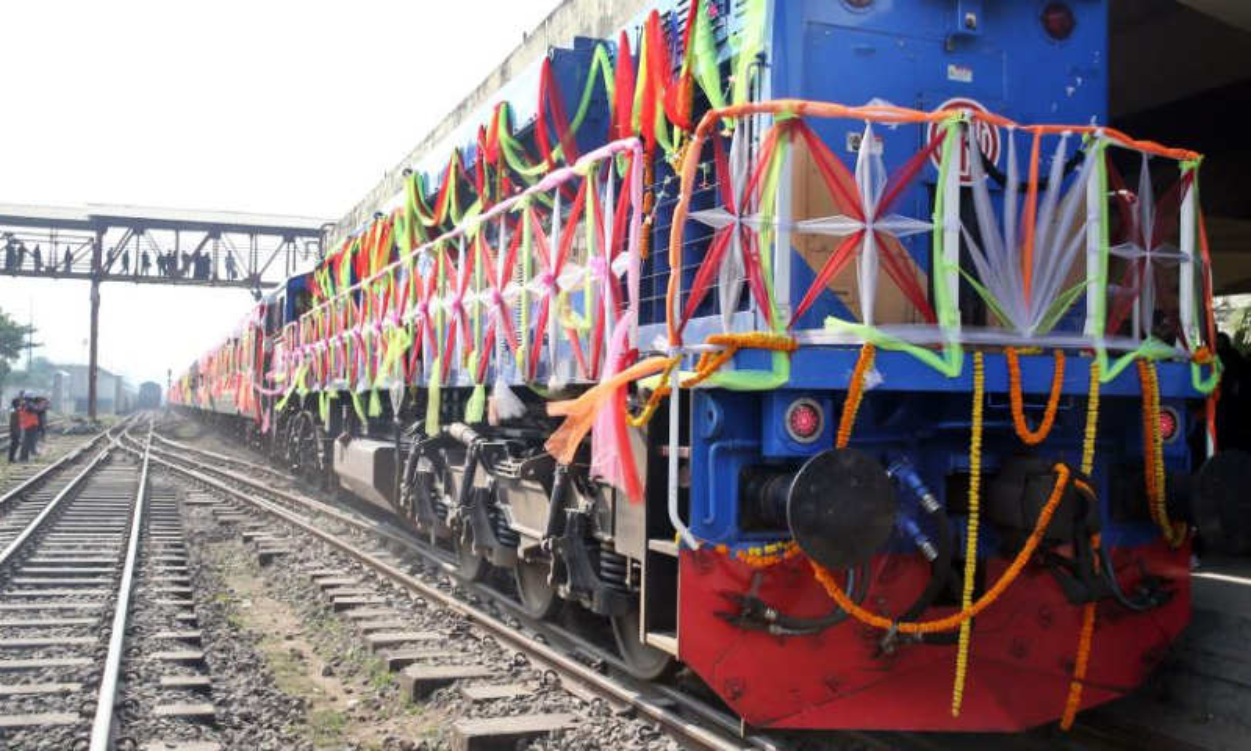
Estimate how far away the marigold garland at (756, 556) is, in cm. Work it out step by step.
Opposite edges: (715, 552), (799, 549)
Physical size ≈ 33.4 cm
Size in the image = √((799 − 715)² + (552 − 549)²) = 84 px
Focal length ≈ 1090 px
Distance = focal length × physical size / size in the image = 1090 × 33.4 / 84 = 433.4 cm
